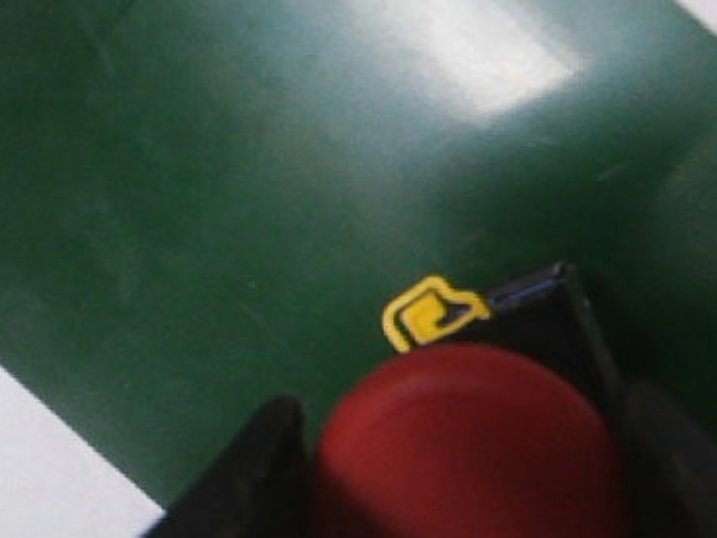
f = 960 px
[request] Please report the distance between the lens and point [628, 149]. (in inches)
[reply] 7.2
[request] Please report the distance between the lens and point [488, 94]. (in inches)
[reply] 7.4
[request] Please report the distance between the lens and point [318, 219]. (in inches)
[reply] 7.8
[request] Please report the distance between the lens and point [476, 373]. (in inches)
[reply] 4.2
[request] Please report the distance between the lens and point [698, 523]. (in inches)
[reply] 3.2
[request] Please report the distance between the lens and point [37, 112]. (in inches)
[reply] 8.2
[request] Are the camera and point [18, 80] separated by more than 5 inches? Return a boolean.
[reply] true
